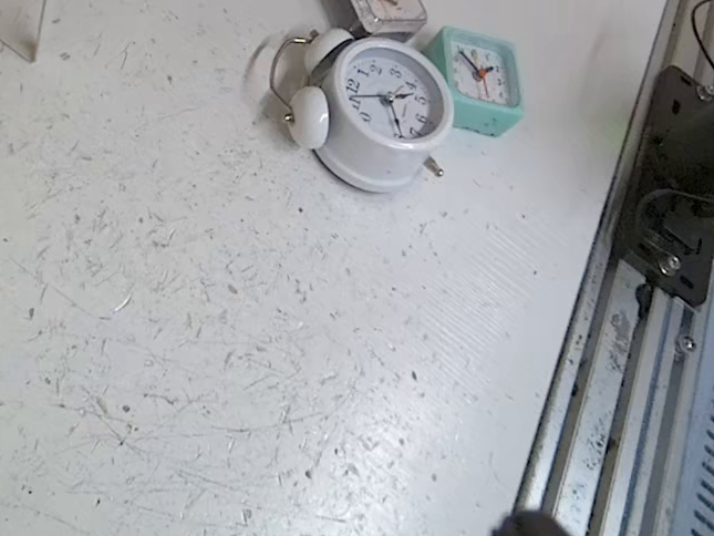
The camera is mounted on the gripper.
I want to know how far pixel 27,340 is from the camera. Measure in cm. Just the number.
35.3
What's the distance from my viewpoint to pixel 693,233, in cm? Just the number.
58.4
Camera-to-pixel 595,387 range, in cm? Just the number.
51.2
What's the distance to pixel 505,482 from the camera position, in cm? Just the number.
46.1
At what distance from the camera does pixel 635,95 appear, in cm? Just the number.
63.6
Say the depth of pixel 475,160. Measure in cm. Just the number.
53.1
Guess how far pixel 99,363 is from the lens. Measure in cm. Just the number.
36.7
